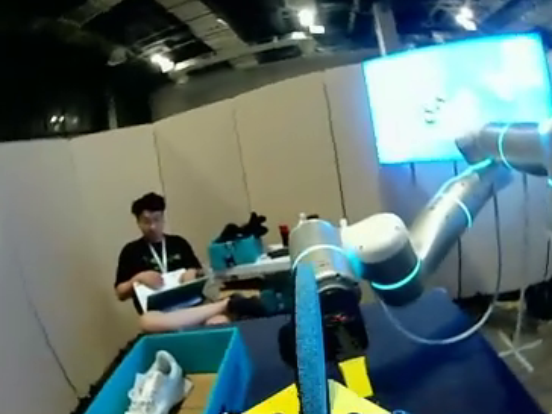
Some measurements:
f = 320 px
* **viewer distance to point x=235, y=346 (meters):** 0.721
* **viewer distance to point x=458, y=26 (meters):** 4.506
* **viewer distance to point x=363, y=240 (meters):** 0.508
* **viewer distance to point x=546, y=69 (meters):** 0.984
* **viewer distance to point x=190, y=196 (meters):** 2.702
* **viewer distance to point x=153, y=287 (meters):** 1.719
